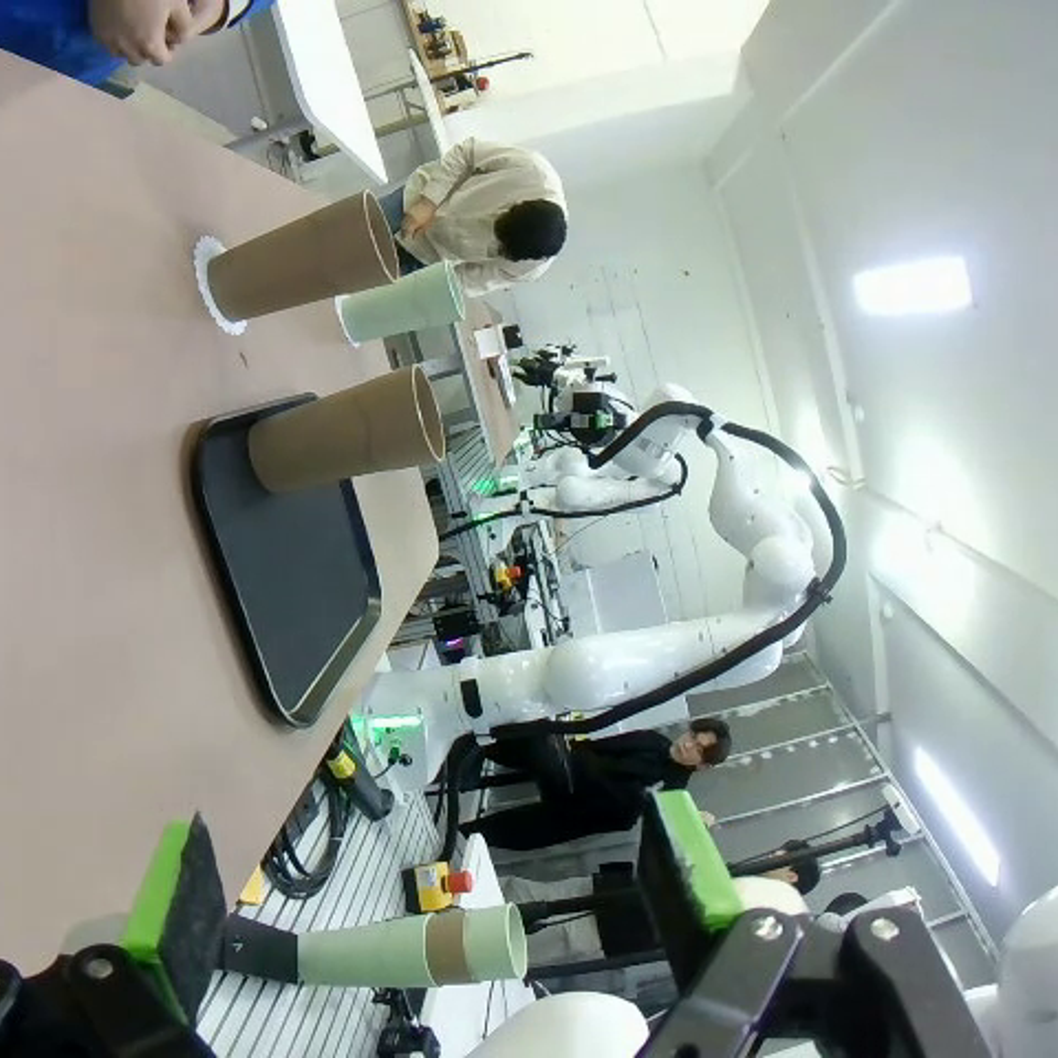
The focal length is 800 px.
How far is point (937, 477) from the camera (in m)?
3.205
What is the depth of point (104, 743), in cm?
41.0
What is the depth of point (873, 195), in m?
3.088
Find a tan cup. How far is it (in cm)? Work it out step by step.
Position in the image: (369, 428)
Endpoints: (336, 393), (353, 475)
Apparent span = √((353 − 336)² + (475 − 393)²) = 84 px
Actual span ≈ 7.0 cm
Depth = focal length × actual span / apparent span = 800 × 7.0 / 84 = 66.7 cm
